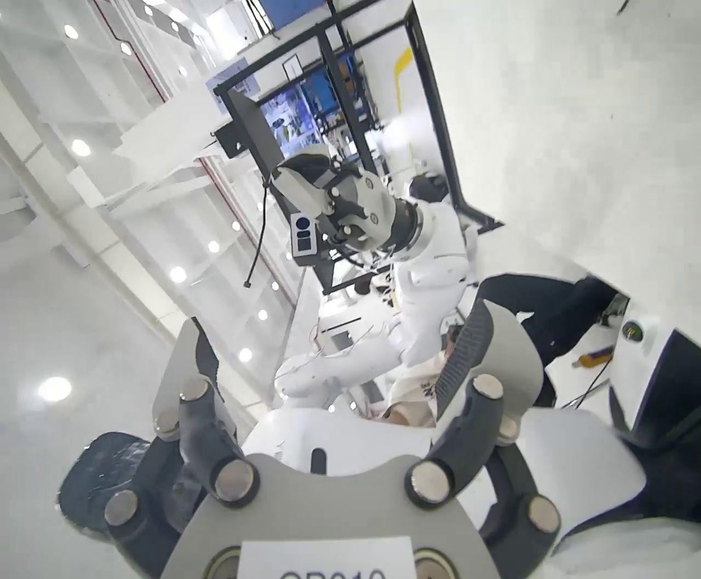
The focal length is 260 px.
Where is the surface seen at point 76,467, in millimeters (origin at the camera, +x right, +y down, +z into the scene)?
(-400, 282, 354)

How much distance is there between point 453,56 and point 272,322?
4369 mm

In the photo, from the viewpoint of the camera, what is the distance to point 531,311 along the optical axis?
2.893 ft

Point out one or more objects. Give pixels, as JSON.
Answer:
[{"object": "zip tie", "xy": [261, 235]}]

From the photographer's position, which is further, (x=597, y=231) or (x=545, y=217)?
(x=545, y=217)

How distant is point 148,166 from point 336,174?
3.361m

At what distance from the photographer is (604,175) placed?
0.213m

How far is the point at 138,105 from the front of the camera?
9.917 ft

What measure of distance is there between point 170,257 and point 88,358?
1.295 metres

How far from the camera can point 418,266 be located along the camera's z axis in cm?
34.5

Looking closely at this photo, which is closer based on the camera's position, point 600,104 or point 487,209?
point 600,104

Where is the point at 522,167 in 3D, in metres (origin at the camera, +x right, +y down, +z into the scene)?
(0.227, -0.143, 0.325)

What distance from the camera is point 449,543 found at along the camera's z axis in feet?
0.154

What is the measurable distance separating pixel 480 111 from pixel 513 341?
1.348 ft

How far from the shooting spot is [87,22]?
8.184ft

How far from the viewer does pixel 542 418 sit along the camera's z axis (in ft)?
1.340

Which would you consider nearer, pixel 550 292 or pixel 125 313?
pixel 550 292

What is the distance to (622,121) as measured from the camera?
0.580 ft
